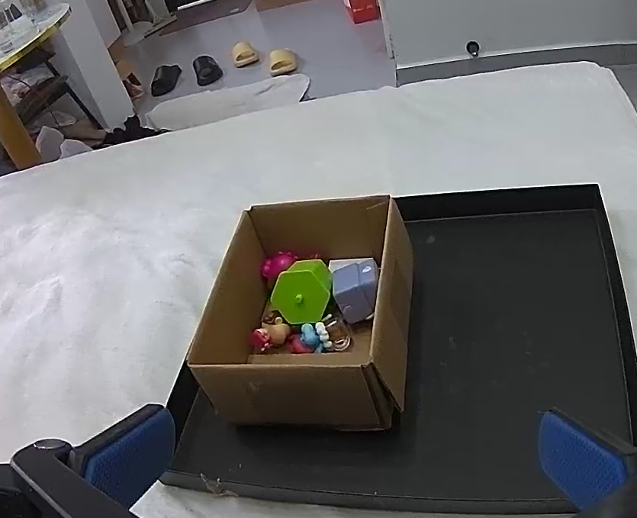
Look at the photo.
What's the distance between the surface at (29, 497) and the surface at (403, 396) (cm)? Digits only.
39
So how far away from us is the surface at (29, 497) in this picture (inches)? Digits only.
3
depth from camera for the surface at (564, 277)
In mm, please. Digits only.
513
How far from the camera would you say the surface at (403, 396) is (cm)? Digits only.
44
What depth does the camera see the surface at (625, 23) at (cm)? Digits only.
152
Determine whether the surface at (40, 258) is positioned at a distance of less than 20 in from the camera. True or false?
False.
